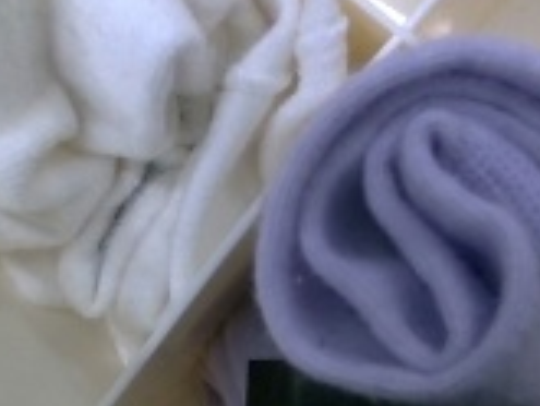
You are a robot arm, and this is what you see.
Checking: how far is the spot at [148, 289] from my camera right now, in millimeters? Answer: Somewhere near 93 mm.
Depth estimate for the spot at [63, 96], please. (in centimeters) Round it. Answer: Close to 9 cm.
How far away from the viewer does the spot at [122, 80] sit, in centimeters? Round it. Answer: It's about 8 cm away.
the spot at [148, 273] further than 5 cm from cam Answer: yes
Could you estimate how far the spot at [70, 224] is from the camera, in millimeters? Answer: It's 94 mm away.
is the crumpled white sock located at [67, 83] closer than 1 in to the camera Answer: no
